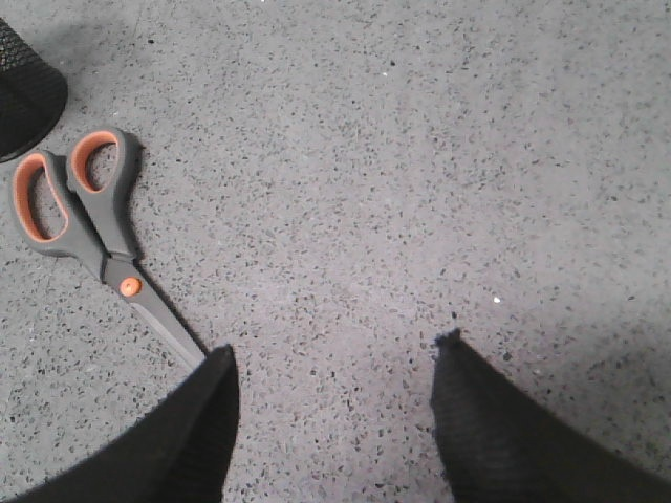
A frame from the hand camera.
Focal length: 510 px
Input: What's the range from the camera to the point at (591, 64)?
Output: Around 26.9 cm.
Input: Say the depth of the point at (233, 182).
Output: Around 28.6 cm.
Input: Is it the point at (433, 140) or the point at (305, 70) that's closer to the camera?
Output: The point at (433, 140).
